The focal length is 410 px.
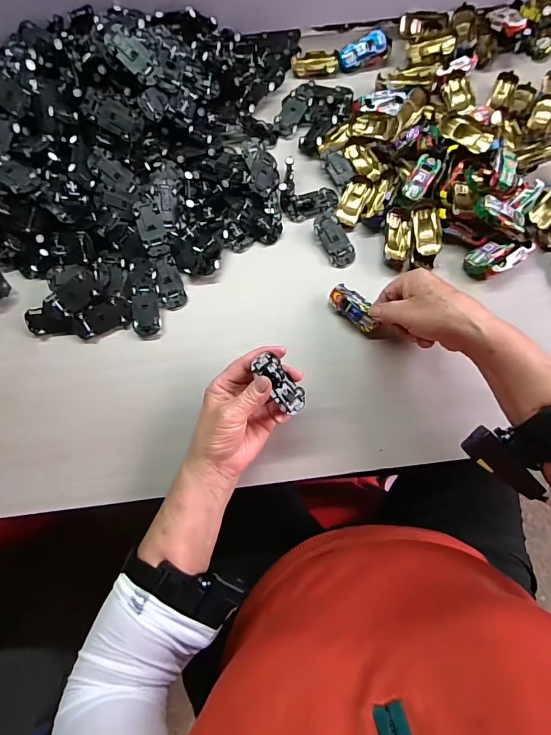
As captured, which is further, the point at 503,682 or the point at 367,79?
the point at 367,79

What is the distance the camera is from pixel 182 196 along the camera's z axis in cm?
49.6

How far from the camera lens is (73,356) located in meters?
0.464

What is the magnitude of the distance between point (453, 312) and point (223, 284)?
0.261m

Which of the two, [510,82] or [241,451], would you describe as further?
[510,82]

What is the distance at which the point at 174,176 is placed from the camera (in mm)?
495

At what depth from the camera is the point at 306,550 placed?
0.446 metres

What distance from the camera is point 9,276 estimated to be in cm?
48.3

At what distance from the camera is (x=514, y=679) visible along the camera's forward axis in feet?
0.714

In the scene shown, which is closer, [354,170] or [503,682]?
[503,682]

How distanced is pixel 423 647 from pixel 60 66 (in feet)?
2.174

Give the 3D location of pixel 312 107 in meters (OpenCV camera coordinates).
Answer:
(0.047, -0.331, 0.523)

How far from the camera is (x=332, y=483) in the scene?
0.908m

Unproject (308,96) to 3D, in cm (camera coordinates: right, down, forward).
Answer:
(4.2, -34.6, 52.3)

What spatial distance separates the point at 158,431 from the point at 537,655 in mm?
368

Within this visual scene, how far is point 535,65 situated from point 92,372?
0.702 metres

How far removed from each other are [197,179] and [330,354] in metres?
0.263

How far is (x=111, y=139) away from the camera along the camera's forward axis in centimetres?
45.9

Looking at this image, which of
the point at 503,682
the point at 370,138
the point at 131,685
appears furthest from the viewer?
the point at 370,138

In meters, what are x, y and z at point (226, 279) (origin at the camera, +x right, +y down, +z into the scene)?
(-0.059, -0.105, 0.493)

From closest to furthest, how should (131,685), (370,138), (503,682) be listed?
(503,682) < (131,685) < (370,138)

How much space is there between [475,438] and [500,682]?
0.196 m

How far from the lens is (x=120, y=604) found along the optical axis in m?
0.356
